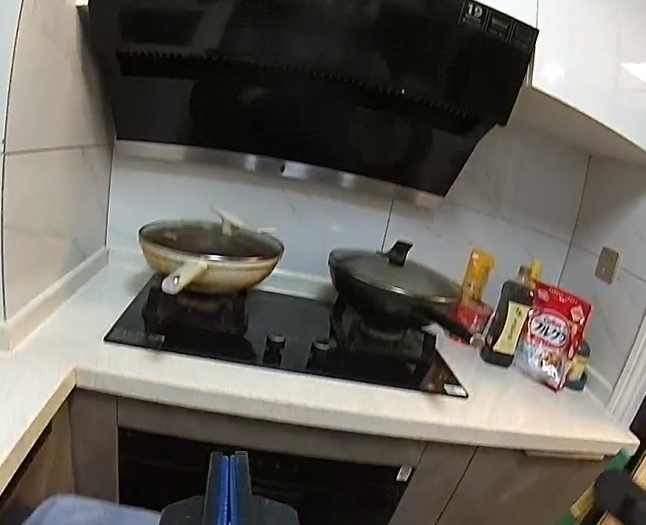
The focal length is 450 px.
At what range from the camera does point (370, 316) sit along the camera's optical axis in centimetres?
98.8

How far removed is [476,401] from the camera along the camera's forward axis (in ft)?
2.975

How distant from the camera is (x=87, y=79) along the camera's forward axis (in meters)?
0.872

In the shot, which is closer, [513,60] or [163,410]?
[163,410]

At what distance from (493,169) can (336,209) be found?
50.8cm

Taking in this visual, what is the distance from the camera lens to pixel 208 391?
71.4cm

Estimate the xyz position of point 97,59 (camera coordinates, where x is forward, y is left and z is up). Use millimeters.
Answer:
(896, 493, 506)

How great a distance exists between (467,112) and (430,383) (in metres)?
0.588

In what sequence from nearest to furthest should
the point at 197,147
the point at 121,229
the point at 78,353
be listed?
the point at 78,353 → the point at 197,147 → the point at 121,229

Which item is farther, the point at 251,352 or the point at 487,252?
the point at 487,252

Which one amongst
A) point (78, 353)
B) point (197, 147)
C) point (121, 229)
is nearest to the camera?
point (78, 353)

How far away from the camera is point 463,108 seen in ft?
2.989

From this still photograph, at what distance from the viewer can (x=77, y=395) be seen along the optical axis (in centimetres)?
69.5

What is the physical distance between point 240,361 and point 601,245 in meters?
1.149

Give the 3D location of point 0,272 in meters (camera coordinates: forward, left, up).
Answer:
(0.626, 0.541, 0.005)

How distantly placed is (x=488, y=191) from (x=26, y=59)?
122.6 cm

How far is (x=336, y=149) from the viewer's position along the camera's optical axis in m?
1.125

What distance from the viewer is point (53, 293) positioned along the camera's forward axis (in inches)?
32.91

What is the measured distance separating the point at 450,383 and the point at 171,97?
3.000 ft

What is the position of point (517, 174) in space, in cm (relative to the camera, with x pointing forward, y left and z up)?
(131.2, -61.5, 29.4)

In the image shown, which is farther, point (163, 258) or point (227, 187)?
point (227, 187)

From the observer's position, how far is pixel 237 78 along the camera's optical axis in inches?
38.01

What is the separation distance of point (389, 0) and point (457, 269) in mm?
837
